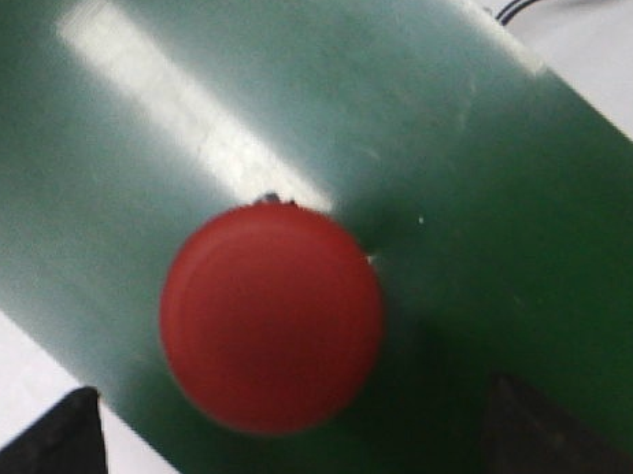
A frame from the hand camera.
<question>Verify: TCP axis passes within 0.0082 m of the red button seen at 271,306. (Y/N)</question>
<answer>N</answer>
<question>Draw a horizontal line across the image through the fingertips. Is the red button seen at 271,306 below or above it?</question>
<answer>above</answer>
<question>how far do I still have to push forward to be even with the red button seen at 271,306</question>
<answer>1.4 cm</answer>
